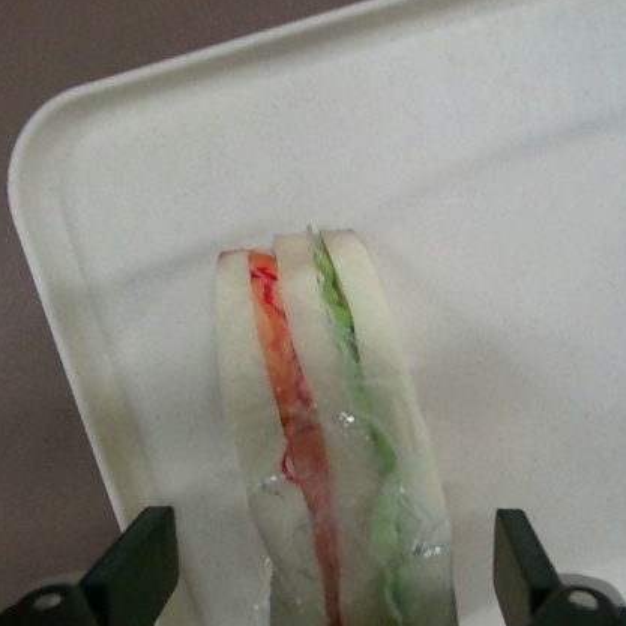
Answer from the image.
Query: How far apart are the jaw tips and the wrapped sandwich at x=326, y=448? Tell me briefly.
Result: About 28 mm.
